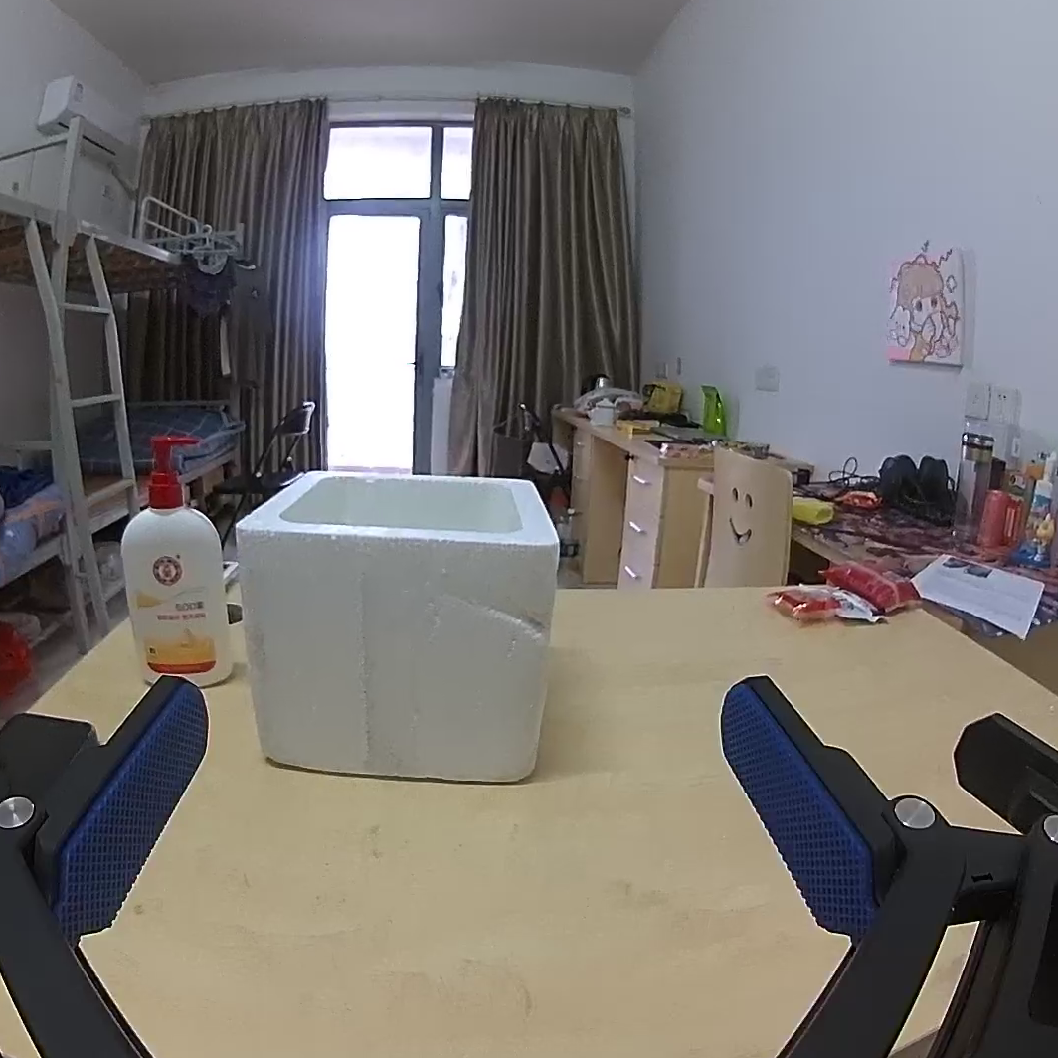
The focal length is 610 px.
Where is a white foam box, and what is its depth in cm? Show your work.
Location: (400, 626)
Opposite edges: (243, 619), (550, 633)
Size in pixels = sqrt((550 - 243)^2 + (633 - 619)^2) = 307 px
True size ≈ 16.8 cm
Distance = focal length * true size / size in pixels = 610 * 16.8 / 307 = 33.4 cm
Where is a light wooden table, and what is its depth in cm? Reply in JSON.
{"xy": [559, 885], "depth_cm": 25.9}
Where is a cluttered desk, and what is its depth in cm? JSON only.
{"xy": [890, 530], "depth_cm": 95.2}
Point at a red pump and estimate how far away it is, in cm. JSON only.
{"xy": [165, 488], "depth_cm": 39.5}
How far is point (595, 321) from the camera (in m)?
3.55
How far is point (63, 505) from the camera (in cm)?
158.2
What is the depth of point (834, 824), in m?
0.07
